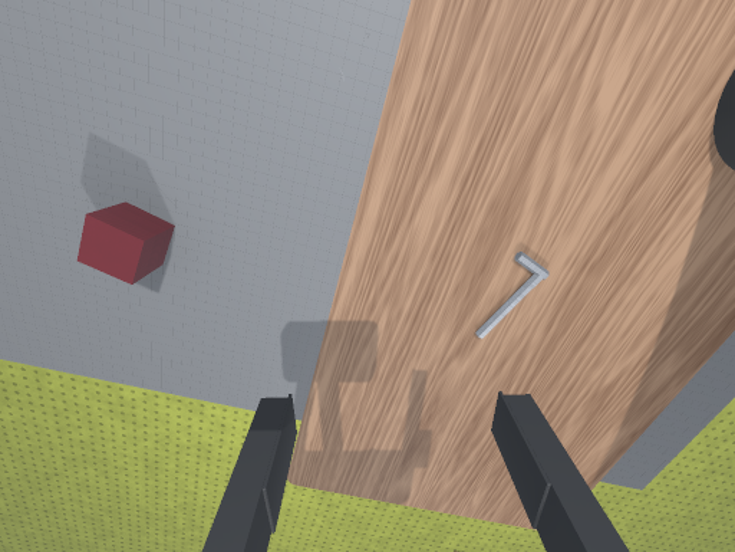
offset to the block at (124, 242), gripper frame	15.4 centimetres left, 3.3 centimetres up and 9.9 centimetres forward
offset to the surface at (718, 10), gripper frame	17.6 centimetres right, 15.1 centimetres up and 12.3 centimetres forward
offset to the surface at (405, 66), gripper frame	1.3 centimetres right, 12.7 centimetres up and 12.7 centimetres forward
